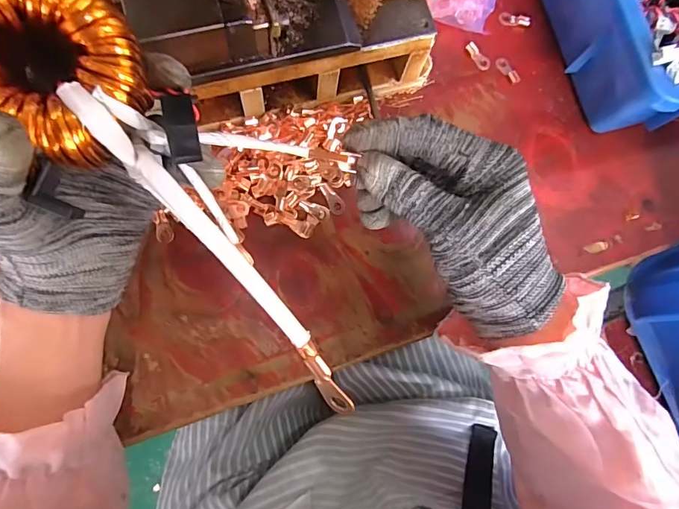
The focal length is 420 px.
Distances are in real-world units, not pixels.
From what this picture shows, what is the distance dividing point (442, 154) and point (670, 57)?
186 millimetres

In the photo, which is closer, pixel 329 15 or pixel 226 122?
pixel 329 15

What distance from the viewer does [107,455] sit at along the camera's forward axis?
9.57 inches

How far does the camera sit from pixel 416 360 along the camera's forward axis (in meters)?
0.42

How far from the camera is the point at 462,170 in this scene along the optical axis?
8.23 inches

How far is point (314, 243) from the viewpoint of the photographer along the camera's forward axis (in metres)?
0.31

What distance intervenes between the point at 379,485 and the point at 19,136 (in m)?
0.33

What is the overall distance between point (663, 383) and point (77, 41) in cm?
48.1

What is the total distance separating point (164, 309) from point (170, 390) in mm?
56

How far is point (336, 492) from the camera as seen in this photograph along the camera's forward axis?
1.096 feet

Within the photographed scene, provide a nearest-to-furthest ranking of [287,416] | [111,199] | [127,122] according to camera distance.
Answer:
[127,122] → [111,199] → [287,416]

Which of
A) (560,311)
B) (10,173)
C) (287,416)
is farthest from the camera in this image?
(287,416)

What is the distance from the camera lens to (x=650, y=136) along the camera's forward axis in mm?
355

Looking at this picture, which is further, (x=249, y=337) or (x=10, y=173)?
(x=249, y=337)

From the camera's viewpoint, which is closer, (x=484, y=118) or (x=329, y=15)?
(x=329, y=15)

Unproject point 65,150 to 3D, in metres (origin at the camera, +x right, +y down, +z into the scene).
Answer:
(-0.109, -0.041, 0.166)

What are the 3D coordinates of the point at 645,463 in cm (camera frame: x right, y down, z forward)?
(15.0, 10.3, 20.3)

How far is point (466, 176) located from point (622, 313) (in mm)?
281

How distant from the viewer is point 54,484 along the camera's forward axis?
0.22 meters

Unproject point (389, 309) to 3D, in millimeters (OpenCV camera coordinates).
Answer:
(36, 41, 305)

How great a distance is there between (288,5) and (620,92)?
9.51 inches

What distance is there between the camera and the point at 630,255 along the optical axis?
1.094ft

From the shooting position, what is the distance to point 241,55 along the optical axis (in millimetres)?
255
